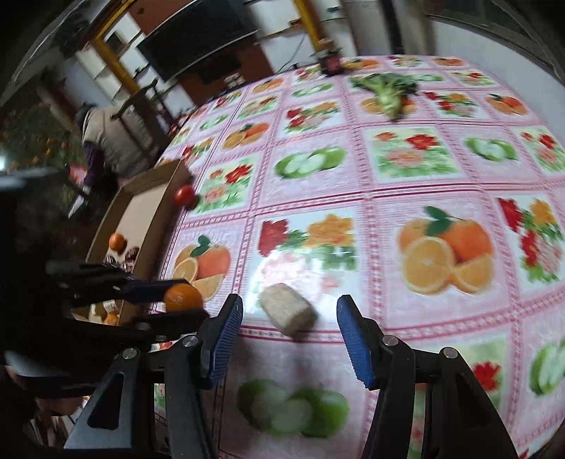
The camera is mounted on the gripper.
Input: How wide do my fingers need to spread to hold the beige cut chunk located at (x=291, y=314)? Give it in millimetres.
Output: 27 mm.
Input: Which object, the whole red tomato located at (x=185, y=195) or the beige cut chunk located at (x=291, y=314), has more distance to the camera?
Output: The whole red tomato.
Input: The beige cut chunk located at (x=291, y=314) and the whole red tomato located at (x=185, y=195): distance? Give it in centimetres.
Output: 23.2 cm.
